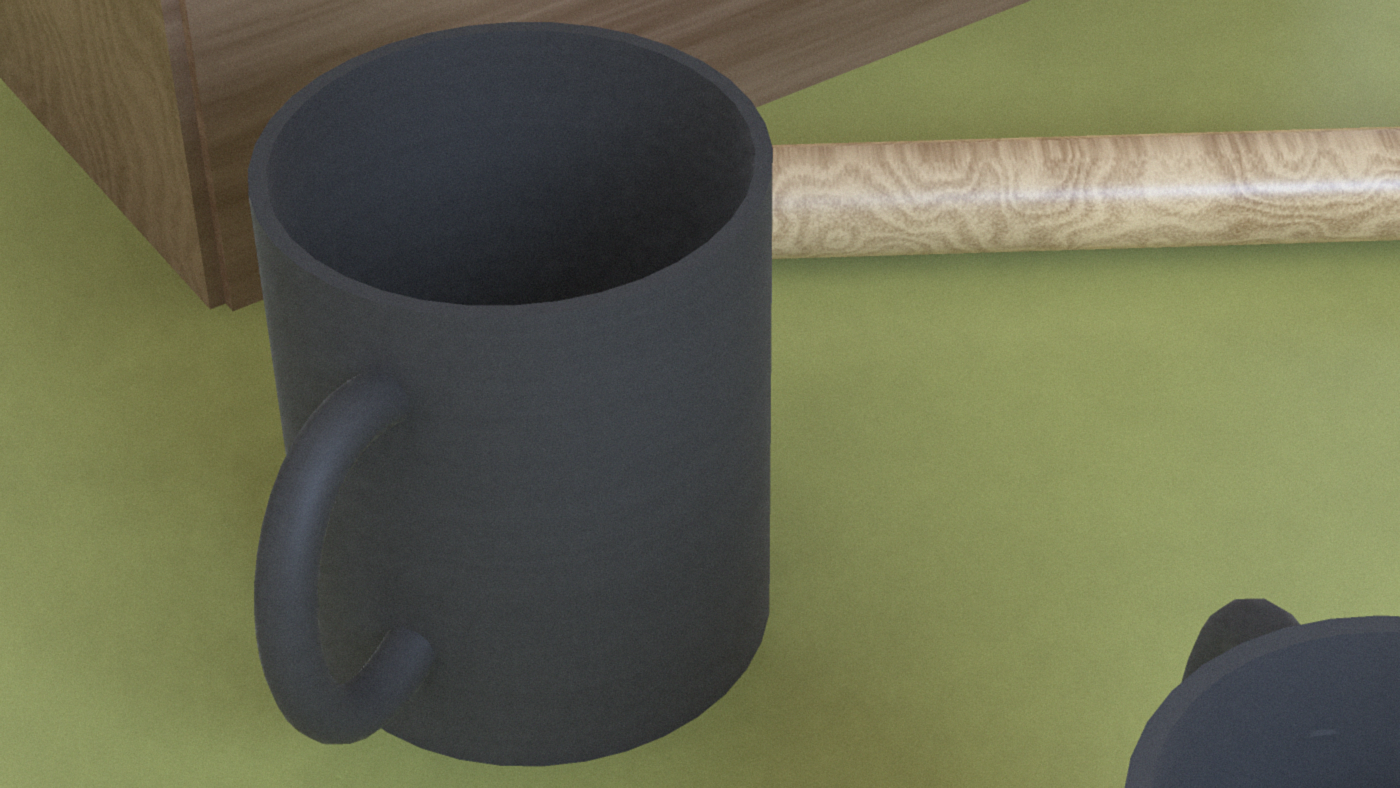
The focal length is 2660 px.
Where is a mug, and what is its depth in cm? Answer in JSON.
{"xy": [515, 439], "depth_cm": 42.5}
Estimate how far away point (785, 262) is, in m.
0.59
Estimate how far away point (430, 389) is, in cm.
42.0
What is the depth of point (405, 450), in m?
0.43
